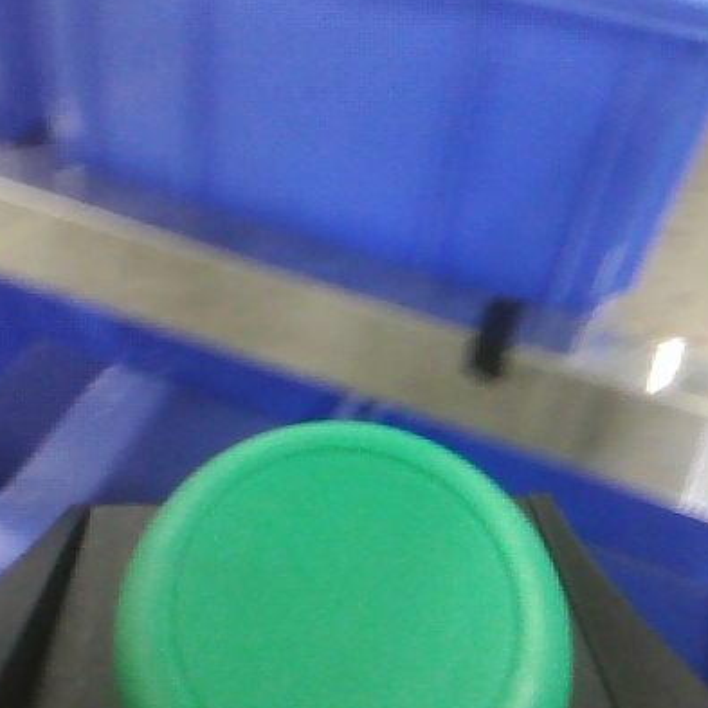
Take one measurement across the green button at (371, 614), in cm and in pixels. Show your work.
Real size ≈ 4.2 cm
Edges: (118, 614), (568, 614)
Size in pixels = 568 - 118 = 450 px
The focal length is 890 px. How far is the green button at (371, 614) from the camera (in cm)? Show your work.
Depth = focal length · real size / size in pixels = 890 · 4.2 / 450 = 8.3 cm
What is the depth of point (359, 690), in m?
0.078
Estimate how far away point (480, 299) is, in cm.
42.8
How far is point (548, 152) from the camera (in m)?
0.385
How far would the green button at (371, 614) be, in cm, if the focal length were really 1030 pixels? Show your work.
Depth = focal length · real size / size in pixels = 1030 · 4.2 / 450 = 9.6 cm
